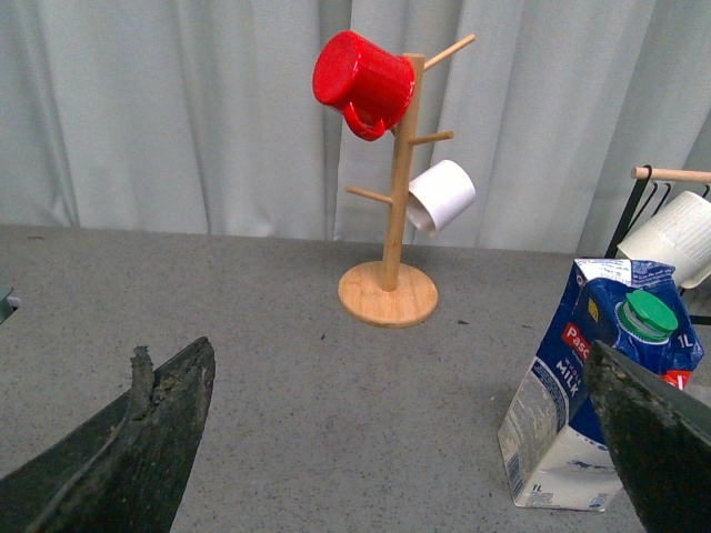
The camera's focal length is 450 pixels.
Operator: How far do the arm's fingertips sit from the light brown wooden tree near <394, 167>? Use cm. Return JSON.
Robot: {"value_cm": 39.3}
